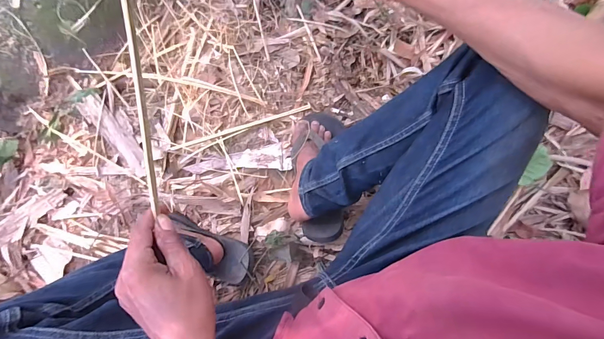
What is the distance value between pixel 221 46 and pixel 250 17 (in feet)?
0.370

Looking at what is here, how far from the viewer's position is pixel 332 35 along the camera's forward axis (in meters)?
0.707

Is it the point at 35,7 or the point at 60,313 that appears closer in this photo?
the point at 60,313

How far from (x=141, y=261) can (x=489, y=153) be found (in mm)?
358

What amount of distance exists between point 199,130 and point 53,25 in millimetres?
353

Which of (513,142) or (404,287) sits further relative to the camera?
(513,142)

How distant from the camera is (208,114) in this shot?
27.09 inches

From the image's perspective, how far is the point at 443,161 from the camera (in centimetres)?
36.8

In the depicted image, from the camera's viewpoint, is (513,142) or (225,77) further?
(225,77)

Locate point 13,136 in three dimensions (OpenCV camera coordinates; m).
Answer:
(-0.672, -0.077, 0.745)

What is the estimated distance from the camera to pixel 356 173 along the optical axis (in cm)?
47.9

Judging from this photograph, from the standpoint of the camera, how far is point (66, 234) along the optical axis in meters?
0.726

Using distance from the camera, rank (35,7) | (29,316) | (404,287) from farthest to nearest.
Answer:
(35,7) > (29,316) > (404,287)

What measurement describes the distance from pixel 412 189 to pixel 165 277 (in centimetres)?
28.6

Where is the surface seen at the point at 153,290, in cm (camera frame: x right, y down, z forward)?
(-11.6, 9.5, 25.0)

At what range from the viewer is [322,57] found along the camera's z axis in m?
0.717

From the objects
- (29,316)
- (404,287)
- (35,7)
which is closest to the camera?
(404,287)

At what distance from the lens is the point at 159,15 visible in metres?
0.711

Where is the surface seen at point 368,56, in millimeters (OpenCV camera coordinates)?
(142, -240, 678)

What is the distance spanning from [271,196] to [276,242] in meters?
0.110

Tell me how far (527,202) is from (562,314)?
0.581 meters

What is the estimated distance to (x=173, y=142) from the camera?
673 mm

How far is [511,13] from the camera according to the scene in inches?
10.63
